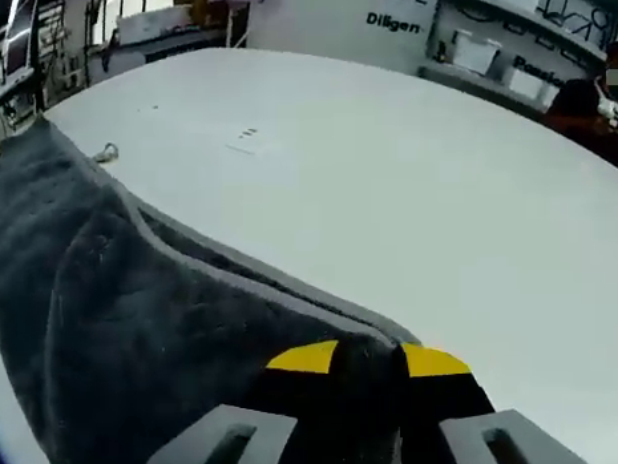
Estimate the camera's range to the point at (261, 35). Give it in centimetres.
214.7
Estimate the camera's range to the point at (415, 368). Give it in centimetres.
8.2
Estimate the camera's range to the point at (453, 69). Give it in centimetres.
136.4
